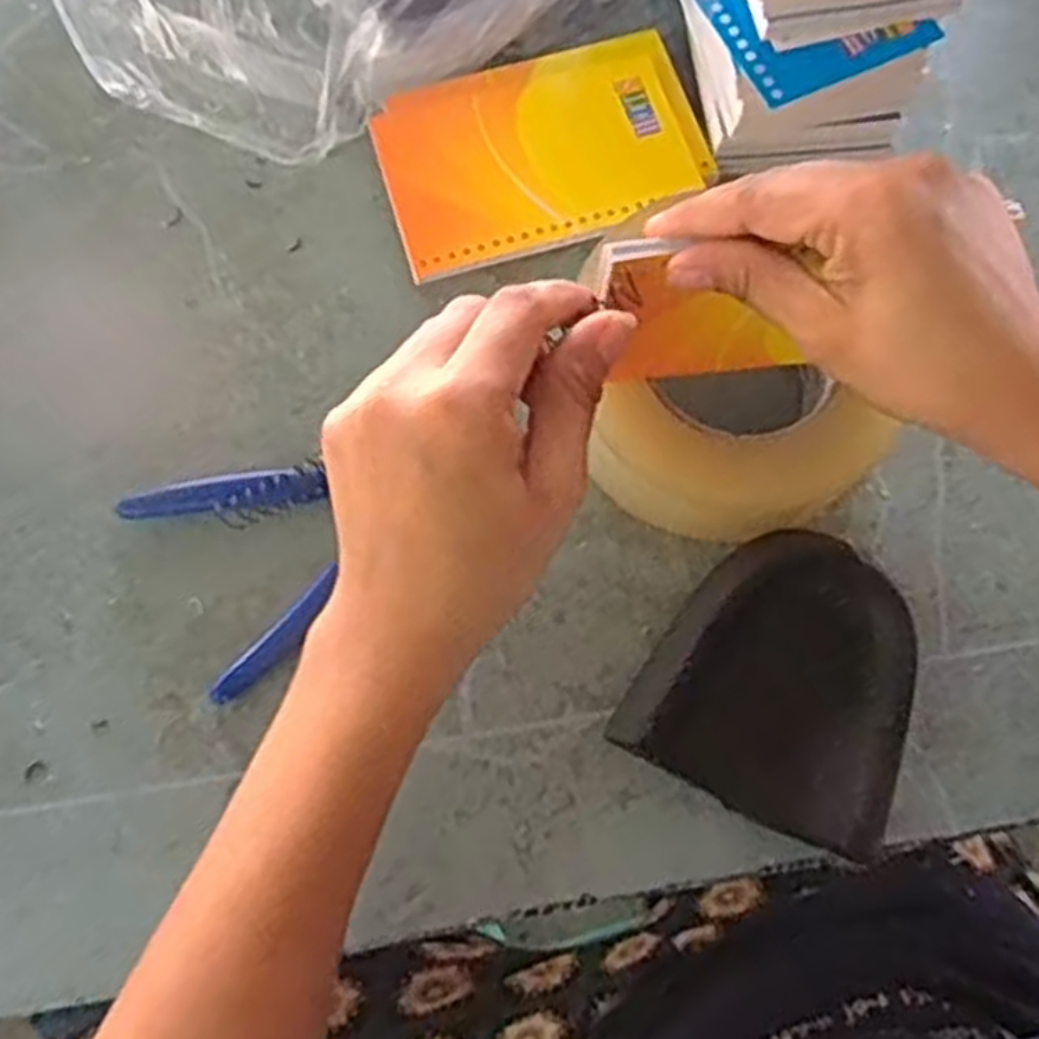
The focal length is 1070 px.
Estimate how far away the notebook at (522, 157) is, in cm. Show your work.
Endpoints: (387, 197), (695, 113)
Real size ≈ 13.7 cm
Apparent size = √((695 - 387)² + (197 - 113)²) = 319 px
Distance from the camera = focal length × real size / apparent size = 1070 × 13.7 / 319 = 46.0 cm
